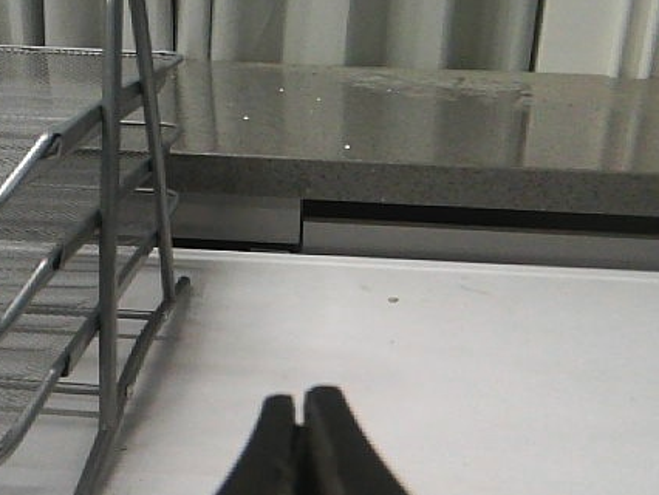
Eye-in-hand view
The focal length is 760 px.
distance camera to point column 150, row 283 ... 62.4 cm
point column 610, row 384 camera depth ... 53.1 cm
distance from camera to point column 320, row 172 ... 67.8 cm
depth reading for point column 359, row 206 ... 70.8 cm
